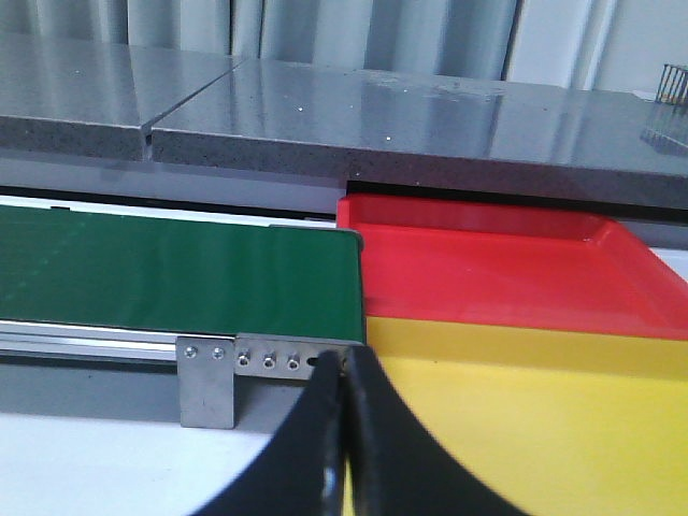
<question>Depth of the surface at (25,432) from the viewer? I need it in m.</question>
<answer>0.319 m</answer>
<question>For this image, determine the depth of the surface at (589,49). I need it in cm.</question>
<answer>110.4 cm</answer>
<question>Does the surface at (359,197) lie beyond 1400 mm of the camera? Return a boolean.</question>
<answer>False</answer>
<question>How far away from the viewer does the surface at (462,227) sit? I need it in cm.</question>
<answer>62.2 cm</answer>
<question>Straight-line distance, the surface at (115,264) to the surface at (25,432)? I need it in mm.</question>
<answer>114 mm</answer>
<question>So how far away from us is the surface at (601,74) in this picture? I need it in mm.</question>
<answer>1131 mm</answer>
